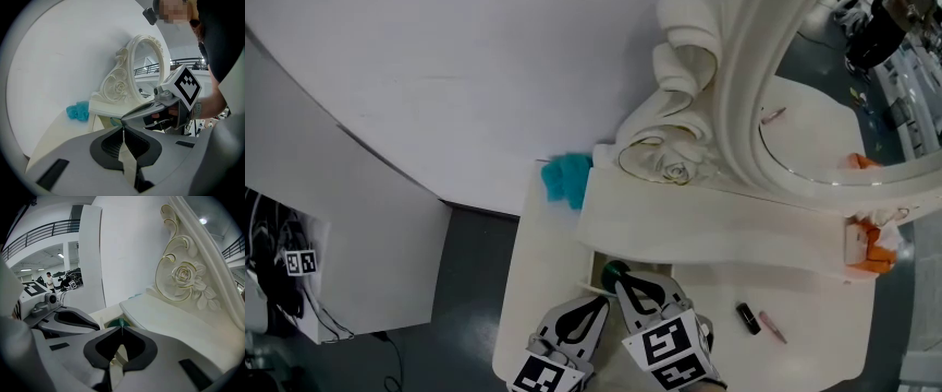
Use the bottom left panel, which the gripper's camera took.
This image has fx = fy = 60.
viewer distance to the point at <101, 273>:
29.3 inches.
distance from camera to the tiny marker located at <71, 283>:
22.9 inches.
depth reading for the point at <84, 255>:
21.7 inches.
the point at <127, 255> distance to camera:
12.4 inches.
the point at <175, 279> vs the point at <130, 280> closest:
The point at <175, 279>.
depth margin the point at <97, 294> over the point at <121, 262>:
16.9 inches.
